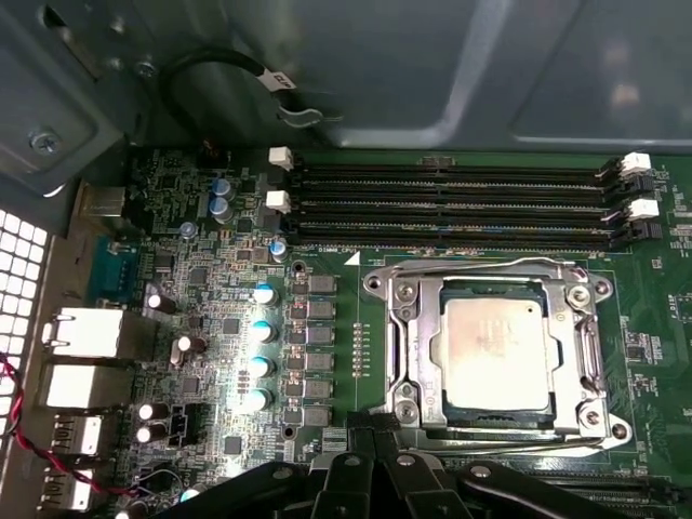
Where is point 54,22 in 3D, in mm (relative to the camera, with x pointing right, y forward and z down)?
(-77, 112, -64)

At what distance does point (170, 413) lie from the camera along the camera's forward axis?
6.55 inches

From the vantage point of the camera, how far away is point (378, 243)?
18.2 cm

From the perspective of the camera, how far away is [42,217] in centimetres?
14.6

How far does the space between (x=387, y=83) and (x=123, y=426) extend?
16.8 cm

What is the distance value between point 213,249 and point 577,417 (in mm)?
160

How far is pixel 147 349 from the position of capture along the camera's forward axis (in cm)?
17.0

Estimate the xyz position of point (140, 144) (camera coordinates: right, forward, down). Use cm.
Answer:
(-9.6, 19.8, -5.7)

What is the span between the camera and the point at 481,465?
106mm

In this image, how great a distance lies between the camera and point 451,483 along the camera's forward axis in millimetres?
101

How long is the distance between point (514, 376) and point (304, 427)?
8.3 centimetres

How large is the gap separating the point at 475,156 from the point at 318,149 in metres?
0.071

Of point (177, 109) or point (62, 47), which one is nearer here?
point (62, 47)

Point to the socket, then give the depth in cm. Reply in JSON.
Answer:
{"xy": [487, 263], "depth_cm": 17.7}

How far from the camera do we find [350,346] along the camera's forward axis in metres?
0.173

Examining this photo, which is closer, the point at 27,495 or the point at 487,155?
the point at 27,495

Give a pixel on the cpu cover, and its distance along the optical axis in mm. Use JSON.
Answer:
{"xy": [430, 357], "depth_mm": 165}

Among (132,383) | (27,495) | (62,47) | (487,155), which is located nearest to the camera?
(62,47)

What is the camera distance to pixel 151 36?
13.6cm
